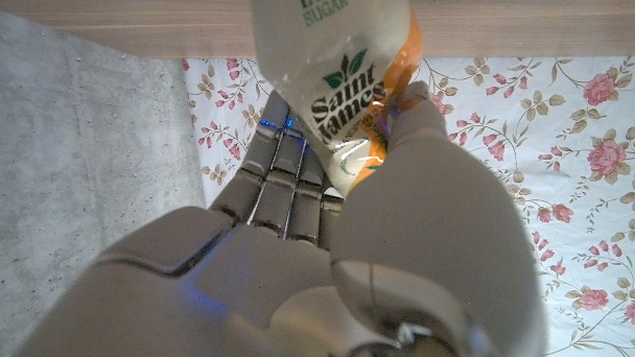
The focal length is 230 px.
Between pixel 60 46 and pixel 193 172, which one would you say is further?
pixel 193 172

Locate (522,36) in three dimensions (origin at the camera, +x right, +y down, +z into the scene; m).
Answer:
(0.296, -0.189, 0.344)

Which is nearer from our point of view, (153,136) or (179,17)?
(179,17)

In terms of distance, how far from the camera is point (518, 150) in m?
0.470

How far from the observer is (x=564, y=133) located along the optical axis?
0.450m

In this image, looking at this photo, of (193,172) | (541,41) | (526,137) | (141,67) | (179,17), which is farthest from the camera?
(193,172)

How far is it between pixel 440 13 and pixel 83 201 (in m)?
0.647

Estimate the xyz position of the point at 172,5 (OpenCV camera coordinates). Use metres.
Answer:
(-0.179, -0.197, 0.292)

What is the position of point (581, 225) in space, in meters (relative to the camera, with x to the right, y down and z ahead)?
(0.531, 0.089, 0.469)

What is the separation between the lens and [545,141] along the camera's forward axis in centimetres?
45.8

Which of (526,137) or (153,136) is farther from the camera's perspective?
(153,136)

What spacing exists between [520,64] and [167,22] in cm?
60.7

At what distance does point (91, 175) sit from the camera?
443 millimetres

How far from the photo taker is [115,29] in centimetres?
37.3

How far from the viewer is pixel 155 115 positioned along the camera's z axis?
579mm

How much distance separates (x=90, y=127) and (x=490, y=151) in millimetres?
785

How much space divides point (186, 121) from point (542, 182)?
881mm

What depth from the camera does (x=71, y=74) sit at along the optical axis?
405 mm

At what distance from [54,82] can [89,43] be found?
9.7 centimetres

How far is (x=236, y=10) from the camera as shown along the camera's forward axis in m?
0.301

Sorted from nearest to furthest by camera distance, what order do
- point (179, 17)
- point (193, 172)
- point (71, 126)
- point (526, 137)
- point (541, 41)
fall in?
point (179, 17) < point (541, 41) < point (71, 126) < point (526, 137) < point (193, 172)

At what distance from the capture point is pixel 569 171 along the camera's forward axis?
45.9cm

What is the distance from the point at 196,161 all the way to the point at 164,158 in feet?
0.295
